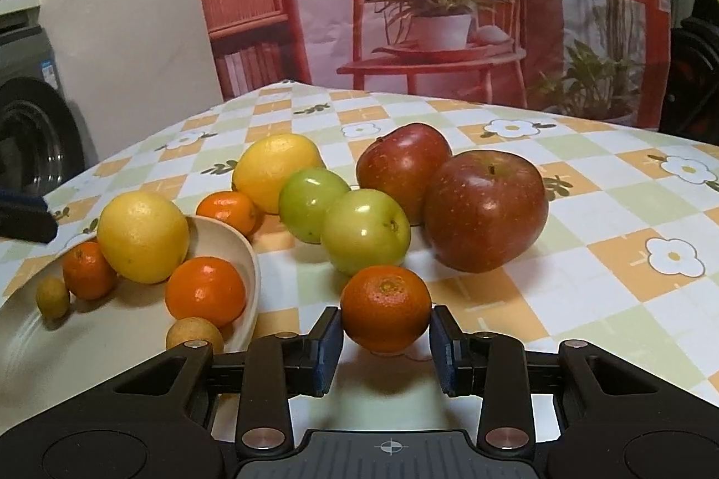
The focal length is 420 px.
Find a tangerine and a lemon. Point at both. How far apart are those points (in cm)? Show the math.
Tangerine: pixel (227, 211), depth ~ 25.3 cm
Lemon: pixel (275, 171), depth ~ 26.3 cm
Gap across the image ~ 4.0 cm
Depth gap = 26.3 - 25.3 = 1.0 cm
Straight-line distance = sqrt(gap across the image**2 + depth gap**2) = sqrt(4.0**2 + 1.0**2) = 4.1 cm
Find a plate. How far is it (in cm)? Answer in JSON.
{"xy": [73, 365], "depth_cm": 17.1}
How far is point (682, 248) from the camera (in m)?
0.206
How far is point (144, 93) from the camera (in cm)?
109.5
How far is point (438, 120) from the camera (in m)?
0.434
